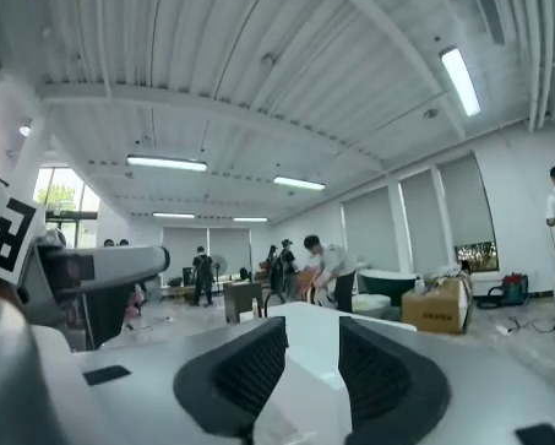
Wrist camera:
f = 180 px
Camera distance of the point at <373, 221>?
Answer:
Its depth is about 3.80 m.
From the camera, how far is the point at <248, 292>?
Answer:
Roughly 2.71 m.
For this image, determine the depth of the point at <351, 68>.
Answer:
Close to 1.47 m.
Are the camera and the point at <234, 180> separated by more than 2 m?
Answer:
Yes.
